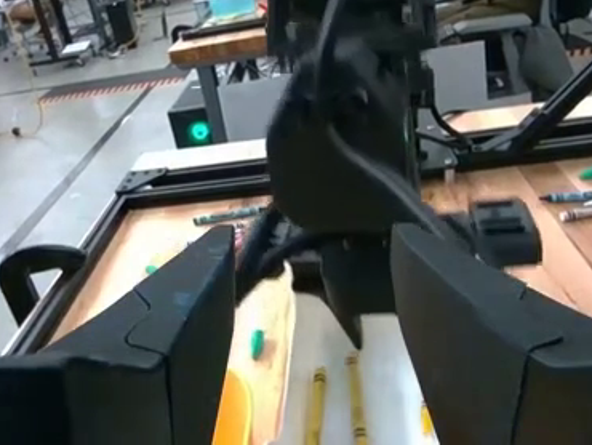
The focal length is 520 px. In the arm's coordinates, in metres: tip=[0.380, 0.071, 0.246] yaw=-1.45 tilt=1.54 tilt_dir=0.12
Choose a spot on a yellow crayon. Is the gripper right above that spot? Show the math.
Yellow crayon: pixel (316, 413)
Where the gripper would land: below the picture
Error right in the picture ≈ -0.024 m
Error up in the picture ≈ 0.177 m
Picture right, in the arm's axes = (cos(yaw), sin(yaw)) = (cos(-1.45), sin(-1.45)) = (0.121, -0.993)
Picture up, in the arm's axes = (-sin(yaw), cos(yaw)) = (0.993, 0.121)
Move = error right × picture right + error up × picture up = -0.024 × (0.121, -0.993) + 0.177 × (0.993, 0.121) = (0.173, 0.045) m
Target = tip + move = (0.380, 0.071) + (0.173, 0.045) = (0.553, 0.116) m
Distance to move = √(0.173² + 0.045²) = 0.179 m
Lined up (within 0.02 m)? 0.179 ≥ 0.02, so no
